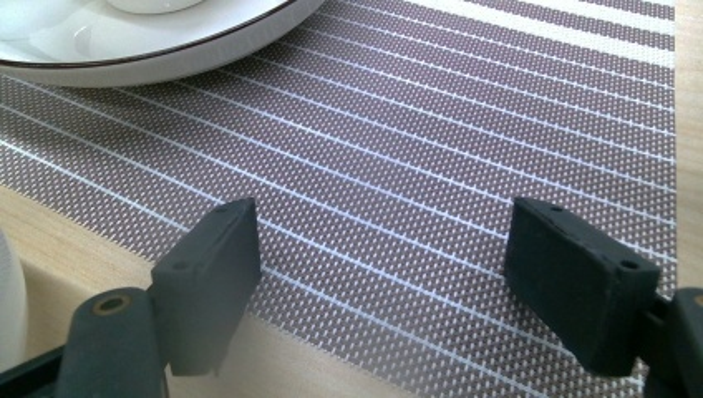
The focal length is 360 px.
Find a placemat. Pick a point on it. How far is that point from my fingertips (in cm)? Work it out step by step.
Where the fingertips would meet: at (379, 218), depth: about 11.2 cm
Placemat: at (425, 110), depth: about 13.6 cm
Forward = object depth - fingertip depth = 13.6 - 11.2 = 2.4 cm
Right of the fingertips: about 1.9 cm
Down from the fingertips: about -4.0 cm
Straight-line distance = sqrt(forward^2 + right^2 + down^2) = sqrt(2.4^2 + 1.9^2 + (-4.0)^2) = 5.0 cm
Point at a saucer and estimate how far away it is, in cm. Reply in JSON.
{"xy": [77, 43], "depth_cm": 14.6}
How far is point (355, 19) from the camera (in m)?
0.164
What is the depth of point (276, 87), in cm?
14.3
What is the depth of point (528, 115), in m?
0.134
